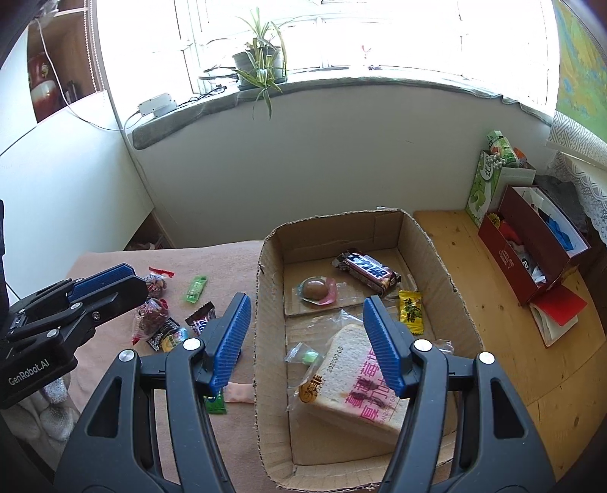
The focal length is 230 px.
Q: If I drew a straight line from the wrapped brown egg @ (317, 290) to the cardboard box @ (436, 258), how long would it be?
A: Straight line: 12.9 centimeters.
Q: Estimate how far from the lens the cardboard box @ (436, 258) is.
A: It's roughly 20.3 centimeters from the lens.
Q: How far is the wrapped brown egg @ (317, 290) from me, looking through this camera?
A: The wrapped brown egg @ (317, 290) sits about 24.7 centimeters away.
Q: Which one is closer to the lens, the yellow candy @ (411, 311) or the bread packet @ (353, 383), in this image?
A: The bread packet is the nearer one.
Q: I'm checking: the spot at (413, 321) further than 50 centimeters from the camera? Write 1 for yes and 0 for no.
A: 0
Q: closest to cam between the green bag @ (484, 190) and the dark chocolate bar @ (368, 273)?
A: The dark chocolate bar is closer to the camera.
